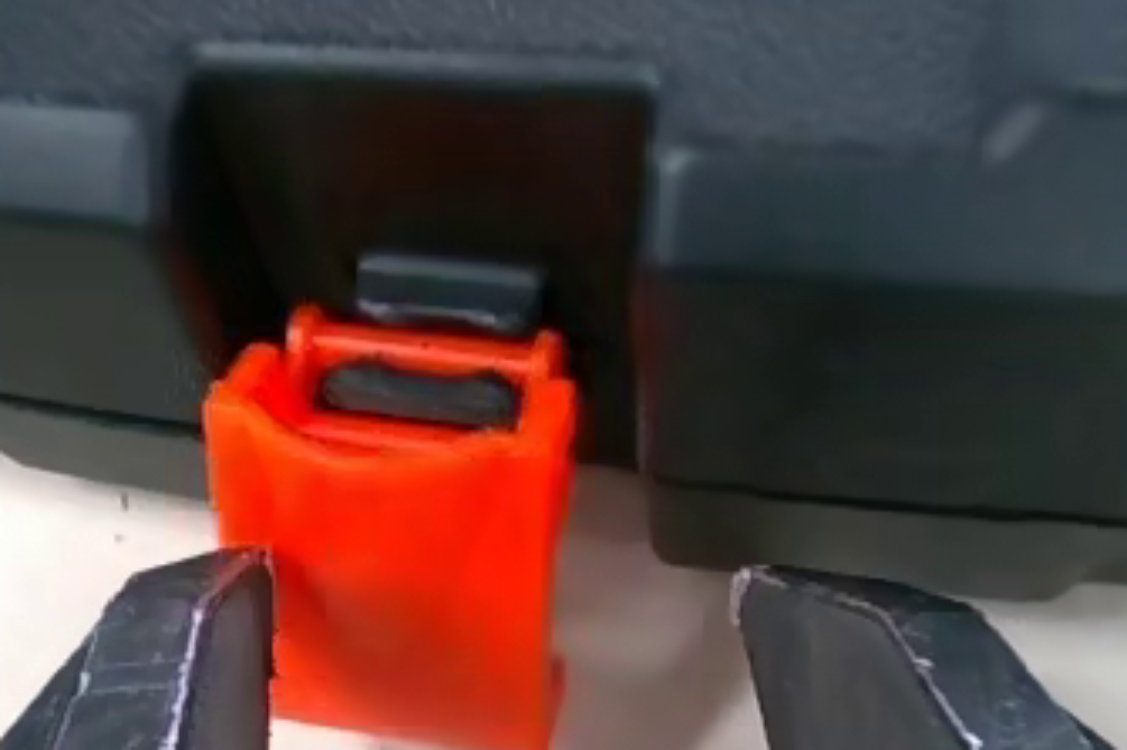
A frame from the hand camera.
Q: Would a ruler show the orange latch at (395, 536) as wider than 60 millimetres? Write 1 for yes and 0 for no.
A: 0
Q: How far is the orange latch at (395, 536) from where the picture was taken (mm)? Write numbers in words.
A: one hundred two millimetres
